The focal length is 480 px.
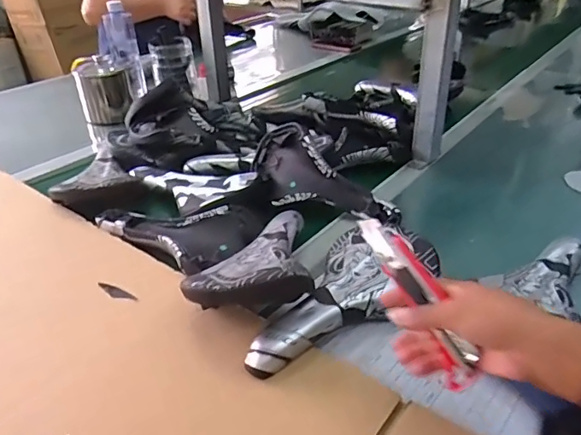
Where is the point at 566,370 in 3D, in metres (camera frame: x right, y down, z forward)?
(0.183, 0.102, 0.316)

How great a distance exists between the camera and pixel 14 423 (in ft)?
1.415

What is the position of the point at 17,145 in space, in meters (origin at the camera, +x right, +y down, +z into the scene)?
(-0.578, -0.153, 1.044)

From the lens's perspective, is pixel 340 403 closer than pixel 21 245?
Yes

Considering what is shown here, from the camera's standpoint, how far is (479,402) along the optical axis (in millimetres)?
465

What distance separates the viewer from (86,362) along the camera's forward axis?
1.618 feet

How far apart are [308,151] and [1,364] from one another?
0.477m

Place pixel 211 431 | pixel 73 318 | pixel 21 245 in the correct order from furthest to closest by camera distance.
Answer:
pixel 21 245, pixel 73 318, pixel 211 431

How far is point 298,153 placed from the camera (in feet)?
2.516

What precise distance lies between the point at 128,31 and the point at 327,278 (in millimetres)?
863

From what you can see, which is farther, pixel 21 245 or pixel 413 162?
pixel 413 162

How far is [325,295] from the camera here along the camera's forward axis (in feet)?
1.771

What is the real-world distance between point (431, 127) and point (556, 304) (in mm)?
443

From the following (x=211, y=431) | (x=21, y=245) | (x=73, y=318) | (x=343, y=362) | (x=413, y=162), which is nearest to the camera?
(x=211, y=431)

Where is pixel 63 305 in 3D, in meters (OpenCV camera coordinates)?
(-0.261, 0.102, 0.566)

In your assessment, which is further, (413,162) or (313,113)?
(313,113)

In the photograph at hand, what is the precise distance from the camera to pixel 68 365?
0.491 meters

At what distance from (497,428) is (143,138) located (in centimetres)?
72.1

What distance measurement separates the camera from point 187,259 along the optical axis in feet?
1.951

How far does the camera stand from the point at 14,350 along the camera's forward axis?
0.510 meters

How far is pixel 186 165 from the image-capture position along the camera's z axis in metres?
0.861

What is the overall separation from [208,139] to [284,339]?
20.72 inches

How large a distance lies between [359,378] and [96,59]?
91.9cm
